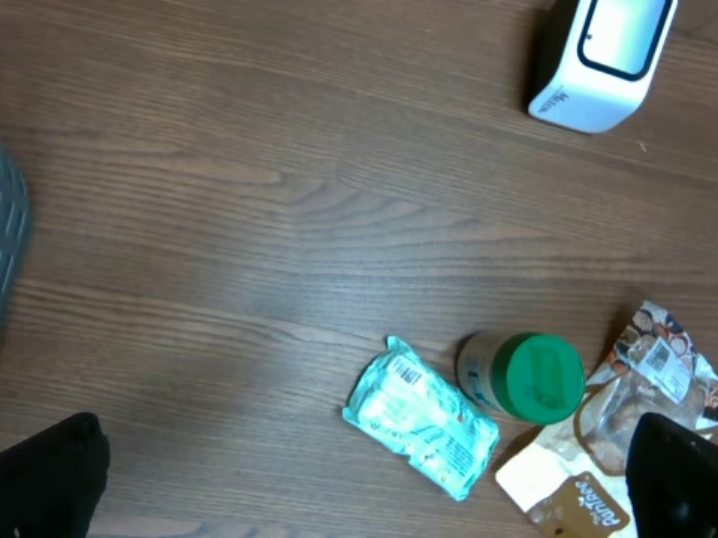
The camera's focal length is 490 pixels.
The point at x=244, y=251 lies at roughly 40 cm from the camera.
The camera depth at the point at x=705, y=313 is 50 cm.
The point at x=325, y=72 appears at a camera distance of 43 cm.
The point at x=196, y=335 has a depth from the camera of 38 cm.
